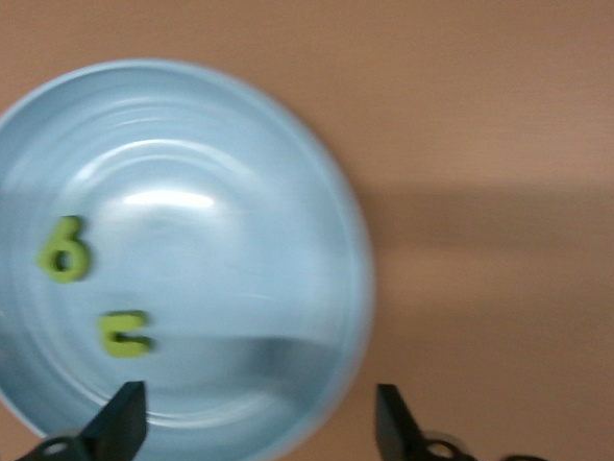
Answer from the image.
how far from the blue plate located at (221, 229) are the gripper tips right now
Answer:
Looks like 8.5cm.
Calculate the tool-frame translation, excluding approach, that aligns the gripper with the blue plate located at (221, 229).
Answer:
It's 2.2cm to the left and 7.1cm up.
